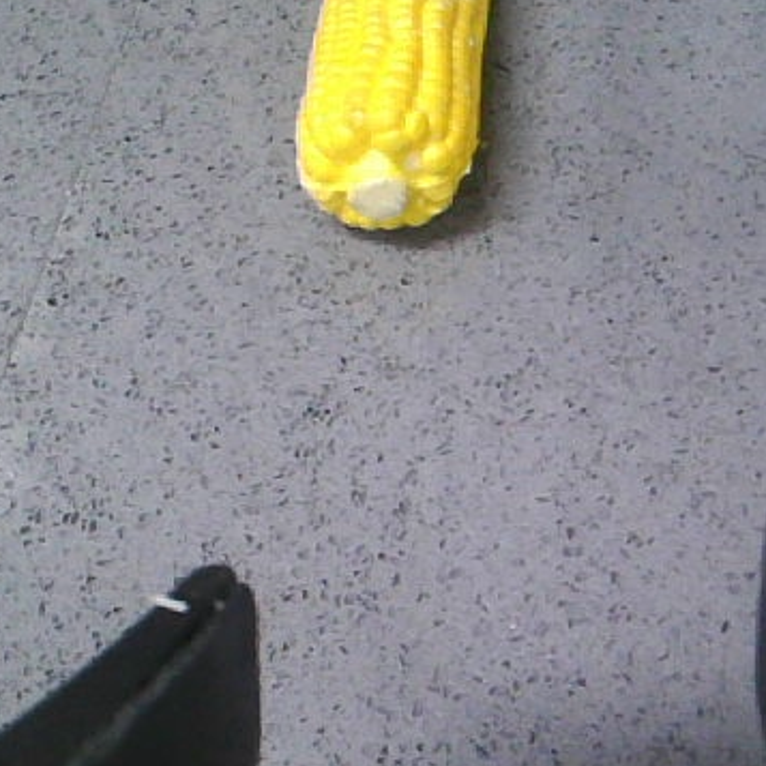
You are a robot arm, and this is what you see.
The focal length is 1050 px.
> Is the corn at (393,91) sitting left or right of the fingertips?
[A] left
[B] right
[A] left
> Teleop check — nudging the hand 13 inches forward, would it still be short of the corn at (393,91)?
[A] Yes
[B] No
[B] No
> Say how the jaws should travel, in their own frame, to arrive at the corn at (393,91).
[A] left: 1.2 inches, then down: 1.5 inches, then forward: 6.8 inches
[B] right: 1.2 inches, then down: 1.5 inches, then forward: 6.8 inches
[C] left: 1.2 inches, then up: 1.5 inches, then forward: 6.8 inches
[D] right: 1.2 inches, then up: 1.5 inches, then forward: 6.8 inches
[C] left: 1.2 inches, then up: 1.5 inches, then forward: 6.8 inches
